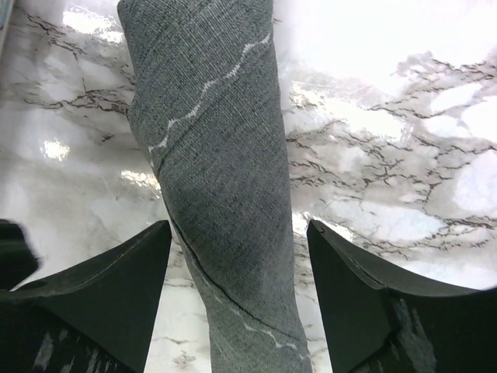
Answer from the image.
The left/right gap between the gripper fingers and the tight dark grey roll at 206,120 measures 1.2 cm to the left.
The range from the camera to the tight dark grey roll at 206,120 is 12.8 cm.
